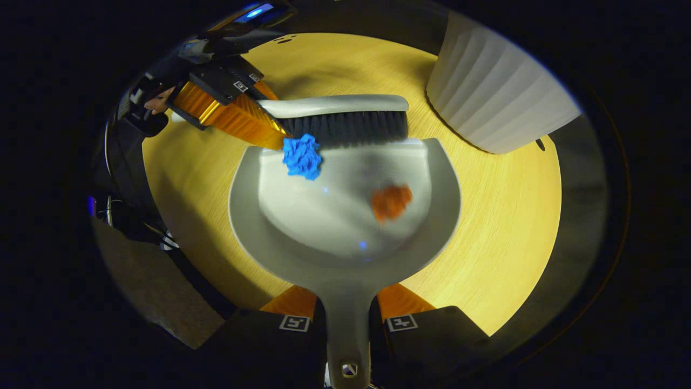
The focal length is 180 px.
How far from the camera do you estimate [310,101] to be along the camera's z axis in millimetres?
132

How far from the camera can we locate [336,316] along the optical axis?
3.18 inches

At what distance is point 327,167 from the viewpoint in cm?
17.4

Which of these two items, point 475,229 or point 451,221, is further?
point 475,229

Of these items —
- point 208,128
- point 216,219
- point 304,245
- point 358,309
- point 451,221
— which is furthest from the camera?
point 208,128

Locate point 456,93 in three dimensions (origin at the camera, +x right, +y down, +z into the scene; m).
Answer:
(0.130, -0.140, 0.134)

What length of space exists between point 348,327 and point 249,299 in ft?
0.55

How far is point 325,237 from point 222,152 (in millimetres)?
216

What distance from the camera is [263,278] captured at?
16.7cm

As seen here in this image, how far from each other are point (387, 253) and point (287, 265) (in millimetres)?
90

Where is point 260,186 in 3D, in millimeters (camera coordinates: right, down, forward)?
(-92, -15, 169)

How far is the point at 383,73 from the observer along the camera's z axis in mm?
229

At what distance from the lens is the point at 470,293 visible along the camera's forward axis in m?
0.15

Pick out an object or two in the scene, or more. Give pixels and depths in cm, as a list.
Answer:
- orange scrap (391,202): 16.5 cm
- blue scrap (302,156): 16.0 cm
- dustpan (302,227): 16.0 cm

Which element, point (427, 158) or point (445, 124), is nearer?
point (427, 158)

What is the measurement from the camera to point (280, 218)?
162mm

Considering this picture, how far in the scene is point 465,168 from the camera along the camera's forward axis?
0.18m

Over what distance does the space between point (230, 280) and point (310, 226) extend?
0.15 m
